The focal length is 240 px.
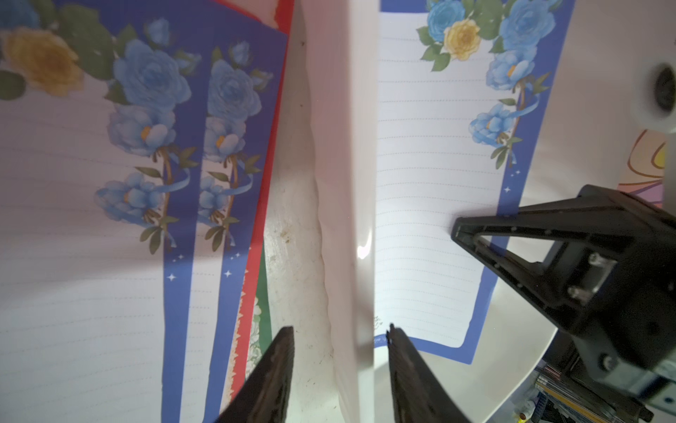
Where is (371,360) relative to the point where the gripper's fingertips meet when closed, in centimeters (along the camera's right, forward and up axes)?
(1.4, 0.9, -1.3)

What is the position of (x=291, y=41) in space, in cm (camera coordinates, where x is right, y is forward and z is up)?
(-2.2, 10.6, 7.0)

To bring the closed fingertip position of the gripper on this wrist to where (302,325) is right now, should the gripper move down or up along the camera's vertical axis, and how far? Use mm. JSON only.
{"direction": "down", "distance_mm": 26}

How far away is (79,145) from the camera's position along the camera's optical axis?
0.084 metres

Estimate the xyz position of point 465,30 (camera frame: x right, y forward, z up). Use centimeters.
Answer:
(6.5, 12.1, 8.6)

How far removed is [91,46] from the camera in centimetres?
7.8

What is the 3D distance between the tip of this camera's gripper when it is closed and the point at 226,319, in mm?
75

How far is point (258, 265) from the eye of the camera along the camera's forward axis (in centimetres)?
13.3

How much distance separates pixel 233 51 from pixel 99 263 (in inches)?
3.89

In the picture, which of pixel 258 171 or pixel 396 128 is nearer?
pixel 258 171

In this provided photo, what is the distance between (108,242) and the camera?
0.318 ft

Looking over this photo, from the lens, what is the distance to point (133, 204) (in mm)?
97

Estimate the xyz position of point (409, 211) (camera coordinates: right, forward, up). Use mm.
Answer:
(49, 165, -2)

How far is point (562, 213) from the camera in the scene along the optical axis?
0.133m

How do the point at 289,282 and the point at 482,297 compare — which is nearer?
the point at 289,282

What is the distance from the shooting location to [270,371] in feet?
0.230

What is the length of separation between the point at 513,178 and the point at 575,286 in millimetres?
66

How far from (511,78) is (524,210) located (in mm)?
73

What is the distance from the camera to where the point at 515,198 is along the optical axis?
0.151 metres

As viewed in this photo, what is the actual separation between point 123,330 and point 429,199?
18.1cm

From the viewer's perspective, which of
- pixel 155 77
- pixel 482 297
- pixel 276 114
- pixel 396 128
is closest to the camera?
pixel 155 77

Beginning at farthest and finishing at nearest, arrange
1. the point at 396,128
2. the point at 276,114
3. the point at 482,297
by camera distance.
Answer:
the point at 482,297
the point at 396,128
the point at 276,114

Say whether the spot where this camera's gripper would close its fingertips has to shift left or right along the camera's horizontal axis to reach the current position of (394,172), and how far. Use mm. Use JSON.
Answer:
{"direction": "right", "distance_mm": 35}

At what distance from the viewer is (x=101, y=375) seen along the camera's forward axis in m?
0.111

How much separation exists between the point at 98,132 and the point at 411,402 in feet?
0.439

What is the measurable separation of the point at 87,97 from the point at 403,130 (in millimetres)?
138
